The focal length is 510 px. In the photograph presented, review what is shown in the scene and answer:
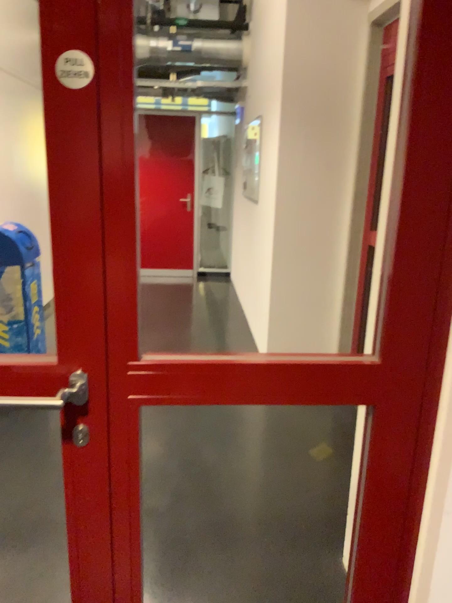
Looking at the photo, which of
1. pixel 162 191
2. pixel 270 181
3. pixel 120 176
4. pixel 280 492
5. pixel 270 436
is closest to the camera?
pixel 120 176

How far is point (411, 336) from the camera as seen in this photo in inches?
39.3

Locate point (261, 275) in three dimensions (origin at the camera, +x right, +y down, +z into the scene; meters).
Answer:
(0.28, -0.20, 4.09)

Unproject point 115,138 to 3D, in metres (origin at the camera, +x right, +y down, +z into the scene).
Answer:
(-0.19, -0.27, 0.86)

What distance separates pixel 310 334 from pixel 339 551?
1964mm

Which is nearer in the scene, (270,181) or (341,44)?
(341,44)

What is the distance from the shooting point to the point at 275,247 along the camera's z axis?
12.1 feet

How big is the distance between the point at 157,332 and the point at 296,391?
1191 mm

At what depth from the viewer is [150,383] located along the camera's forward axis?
0.98m

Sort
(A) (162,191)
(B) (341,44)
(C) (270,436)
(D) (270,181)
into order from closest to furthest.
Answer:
(A) (162,191) → (C) (270,436) → (B) (341,44) → (D) (270,181)

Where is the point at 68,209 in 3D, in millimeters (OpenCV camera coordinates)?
(-278, -158, 885)

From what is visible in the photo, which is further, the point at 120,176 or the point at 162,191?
the point at 162,191

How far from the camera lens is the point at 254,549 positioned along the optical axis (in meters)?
2.03

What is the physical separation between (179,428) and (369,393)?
204 cm

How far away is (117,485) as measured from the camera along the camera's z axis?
1031 mm

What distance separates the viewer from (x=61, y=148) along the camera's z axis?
0.87m

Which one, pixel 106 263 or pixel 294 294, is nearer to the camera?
pixel 106 263

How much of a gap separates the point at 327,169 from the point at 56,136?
295cm

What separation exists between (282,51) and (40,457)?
2847mm

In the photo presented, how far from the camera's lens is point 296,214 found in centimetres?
361

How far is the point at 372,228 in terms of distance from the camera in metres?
3.41

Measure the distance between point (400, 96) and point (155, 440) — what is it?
231 centimetres

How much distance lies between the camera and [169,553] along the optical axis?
198 centimetres
